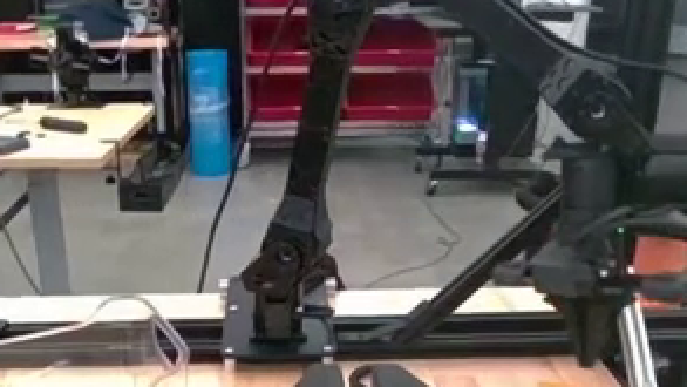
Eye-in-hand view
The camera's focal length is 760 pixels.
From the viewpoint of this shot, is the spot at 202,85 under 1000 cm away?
yes

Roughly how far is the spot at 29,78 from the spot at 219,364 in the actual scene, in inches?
161.4 in

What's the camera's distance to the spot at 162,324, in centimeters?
85.7 cm

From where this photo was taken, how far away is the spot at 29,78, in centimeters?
444.1 cm

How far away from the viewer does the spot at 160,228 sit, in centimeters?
355.9 cm

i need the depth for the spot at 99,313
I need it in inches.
36.0 in

